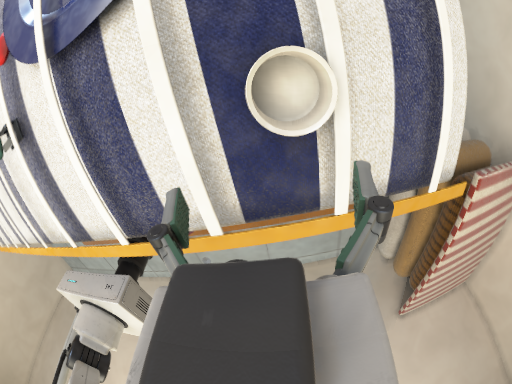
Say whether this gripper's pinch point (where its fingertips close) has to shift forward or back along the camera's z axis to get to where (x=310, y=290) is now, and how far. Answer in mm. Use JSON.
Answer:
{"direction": "back", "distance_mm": 104}

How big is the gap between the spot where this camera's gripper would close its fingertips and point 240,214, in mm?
219

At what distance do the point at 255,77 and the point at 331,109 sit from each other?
108 mm

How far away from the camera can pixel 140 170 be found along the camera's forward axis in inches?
12.43

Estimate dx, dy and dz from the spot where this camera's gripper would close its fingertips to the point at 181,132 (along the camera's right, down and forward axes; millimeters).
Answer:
(-101, -70, 79)

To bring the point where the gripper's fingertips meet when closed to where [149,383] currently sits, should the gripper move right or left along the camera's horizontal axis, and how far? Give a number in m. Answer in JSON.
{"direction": "left", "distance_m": 0.026}

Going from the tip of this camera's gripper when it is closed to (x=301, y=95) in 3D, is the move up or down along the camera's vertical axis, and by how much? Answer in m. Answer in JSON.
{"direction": "up", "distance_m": 0.129}

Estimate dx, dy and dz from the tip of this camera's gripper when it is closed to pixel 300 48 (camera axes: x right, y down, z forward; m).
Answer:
(0.040, -0.148, 0.018)

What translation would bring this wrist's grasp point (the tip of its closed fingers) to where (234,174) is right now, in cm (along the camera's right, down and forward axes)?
(-4.2, -2.4, 16.7)

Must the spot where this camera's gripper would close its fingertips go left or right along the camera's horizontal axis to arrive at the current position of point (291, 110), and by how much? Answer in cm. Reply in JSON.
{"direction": "right", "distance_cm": 4.2}

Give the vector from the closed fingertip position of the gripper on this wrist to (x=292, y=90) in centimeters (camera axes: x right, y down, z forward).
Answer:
(4.2, -13.4, 9.3)

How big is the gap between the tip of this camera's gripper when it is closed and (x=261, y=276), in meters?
0.121

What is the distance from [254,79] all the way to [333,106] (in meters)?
0.109

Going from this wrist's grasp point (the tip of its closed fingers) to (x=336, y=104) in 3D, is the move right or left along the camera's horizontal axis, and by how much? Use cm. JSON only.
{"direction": "right", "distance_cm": 9.0}

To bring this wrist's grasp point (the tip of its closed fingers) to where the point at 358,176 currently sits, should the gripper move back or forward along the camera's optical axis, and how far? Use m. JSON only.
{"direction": "back", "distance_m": 0.035}

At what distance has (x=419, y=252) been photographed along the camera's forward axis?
101.5cm

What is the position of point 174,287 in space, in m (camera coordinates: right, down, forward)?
(-0.018, 0.021, 0.039)

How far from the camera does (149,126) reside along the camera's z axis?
0.903ft

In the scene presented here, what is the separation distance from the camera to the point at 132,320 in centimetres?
44.7

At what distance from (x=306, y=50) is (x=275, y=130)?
0.100 m
